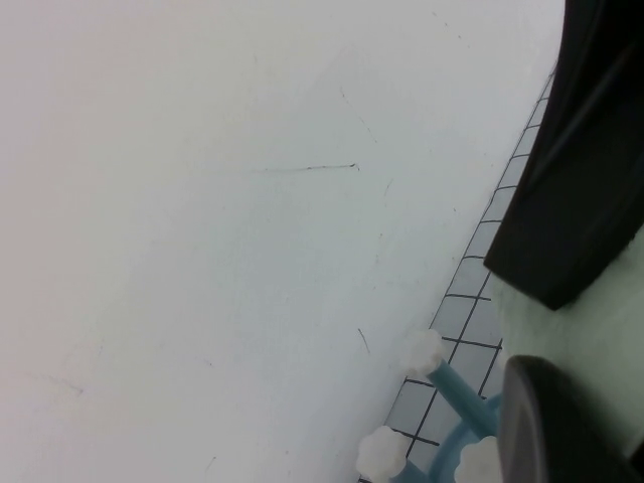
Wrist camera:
Tell me how far into the scene the surface at (x=31, y=51) sits, measured from the camera.
=> 37.6 centimeters
Tell me how far into the scene the white caps at (x=423, y=352) sits, measured from the camera.
=> 41.9 centimeters
Tell me how far into the scene the surface at (x=128, y=391) sits, measured from the camera.
=> 41.7 centimeters
